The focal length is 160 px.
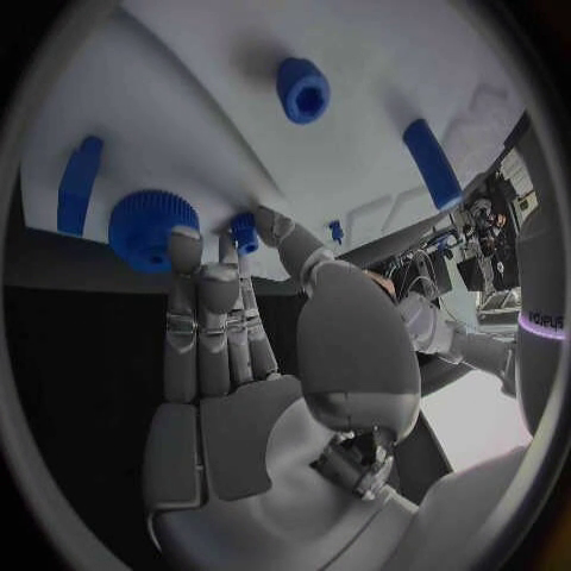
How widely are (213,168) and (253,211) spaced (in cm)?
4.8

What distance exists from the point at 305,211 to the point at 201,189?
88mm

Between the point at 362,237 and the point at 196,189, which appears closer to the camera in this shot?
the point at 196,189

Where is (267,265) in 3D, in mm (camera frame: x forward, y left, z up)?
(245, 21, 24)

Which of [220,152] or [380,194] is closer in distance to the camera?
[220,152]

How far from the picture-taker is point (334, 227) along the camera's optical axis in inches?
6.70

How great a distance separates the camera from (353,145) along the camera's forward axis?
7.1 centimetres

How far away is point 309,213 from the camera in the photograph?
0.143 m

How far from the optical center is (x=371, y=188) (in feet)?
0.405

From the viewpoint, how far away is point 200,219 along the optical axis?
0.339ft

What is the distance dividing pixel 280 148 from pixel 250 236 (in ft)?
0.203

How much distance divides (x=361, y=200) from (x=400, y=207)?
7.0cm

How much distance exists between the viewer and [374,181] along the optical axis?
11.2 cm

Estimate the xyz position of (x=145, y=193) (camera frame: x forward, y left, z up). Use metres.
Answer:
(0.063, 0.073, 0.040)

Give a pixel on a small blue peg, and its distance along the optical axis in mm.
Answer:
(245, 227), 113 mm

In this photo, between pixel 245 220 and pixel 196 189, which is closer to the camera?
pixel 196 189

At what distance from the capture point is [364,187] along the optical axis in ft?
0.393

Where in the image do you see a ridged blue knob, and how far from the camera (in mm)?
(152, 230), 68 mm

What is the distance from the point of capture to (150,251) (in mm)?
75
